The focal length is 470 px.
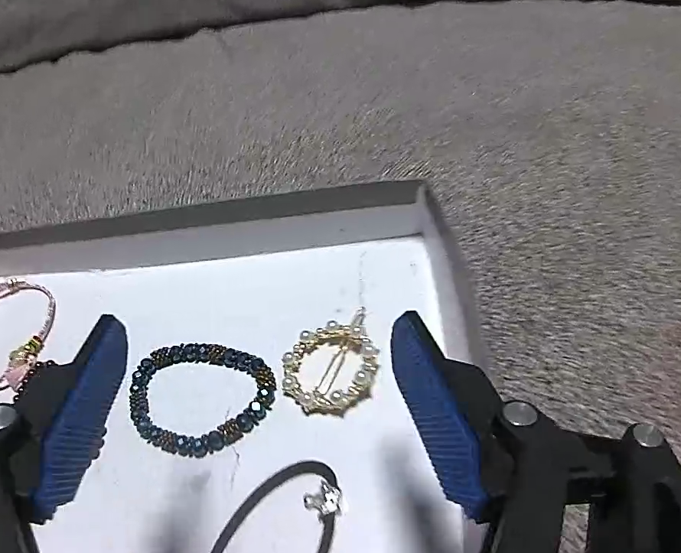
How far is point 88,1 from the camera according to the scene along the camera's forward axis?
0.565m

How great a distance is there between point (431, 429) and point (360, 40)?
1.479 ft

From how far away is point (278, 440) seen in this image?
174mm

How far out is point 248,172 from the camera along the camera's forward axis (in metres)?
0.307

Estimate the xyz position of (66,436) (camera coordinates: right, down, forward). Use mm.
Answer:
(-48, 31, 72)

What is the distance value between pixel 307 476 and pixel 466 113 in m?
0.271

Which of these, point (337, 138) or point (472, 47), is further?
point (472, 47)

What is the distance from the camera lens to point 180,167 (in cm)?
32.5

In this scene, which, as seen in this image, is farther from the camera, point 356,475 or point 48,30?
point 48,30

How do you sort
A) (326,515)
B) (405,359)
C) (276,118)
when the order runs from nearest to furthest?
(405,359) < (326,515) < (276,118)

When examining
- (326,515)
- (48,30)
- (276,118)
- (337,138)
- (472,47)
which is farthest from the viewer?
(48,30)

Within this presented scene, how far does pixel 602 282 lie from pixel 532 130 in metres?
0.141

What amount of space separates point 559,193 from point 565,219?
2.3cm

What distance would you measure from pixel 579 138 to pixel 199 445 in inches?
11.51

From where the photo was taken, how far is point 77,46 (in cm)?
58.3

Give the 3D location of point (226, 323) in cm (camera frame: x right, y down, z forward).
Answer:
(-5.3, 2.3, 21.8)

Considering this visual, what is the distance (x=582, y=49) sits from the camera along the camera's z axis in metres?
0.384

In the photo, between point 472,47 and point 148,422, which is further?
point 472,47

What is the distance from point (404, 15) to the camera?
1.609ft

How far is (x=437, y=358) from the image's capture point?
0.101 metres

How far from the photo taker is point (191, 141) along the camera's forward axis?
35.1 centimetres

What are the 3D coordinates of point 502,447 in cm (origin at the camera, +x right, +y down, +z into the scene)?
(3.0, 3.1, 7.8)

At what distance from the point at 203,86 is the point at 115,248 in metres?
0.250
